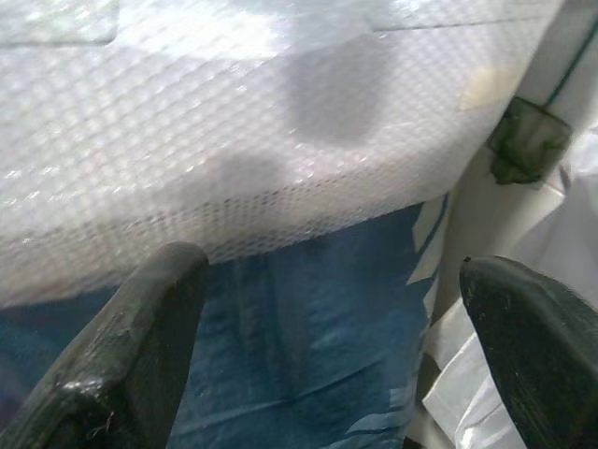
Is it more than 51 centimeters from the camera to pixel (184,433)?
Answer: no
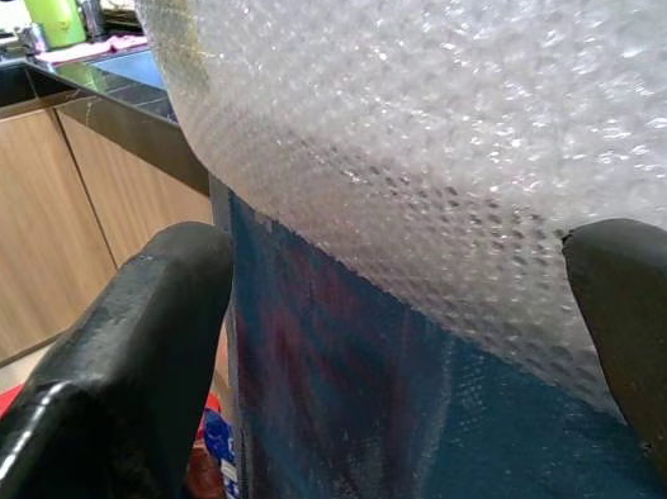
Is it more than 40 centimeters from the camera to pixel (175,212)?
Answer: yes
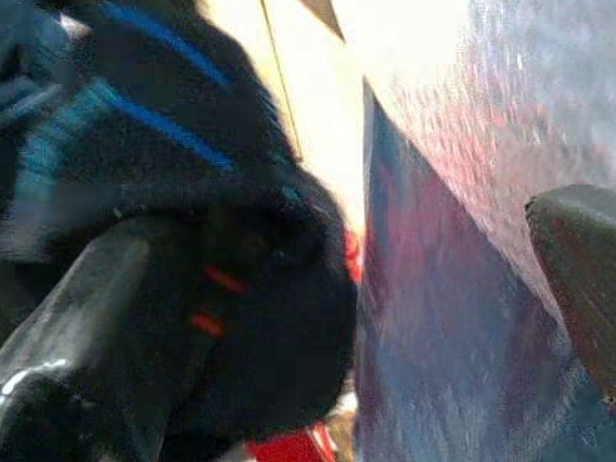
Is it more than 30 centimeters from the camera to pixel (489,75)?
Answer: no
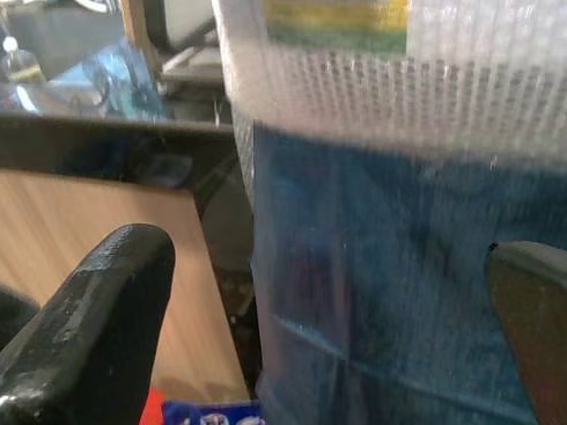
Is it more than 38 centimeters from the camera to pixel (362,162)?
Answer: no
